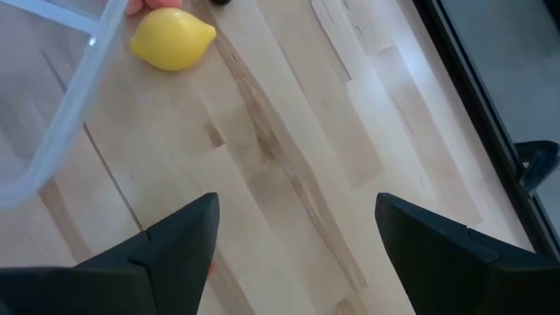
Question: Would the jaws have to travel up or down in the wrist-cam image to be aimed directly at the lemon located at (172, 39)?
Answer: up

Question: How far forward along the gripper's axis does the lemon located at (172, 39) sit relative to the gripper's fingertips? In inches, please. A rough figure will do.
Answer: 5 inches

Question: Would you say the lemon located at (172, 39) is left or right of the gripper?
Answer: left

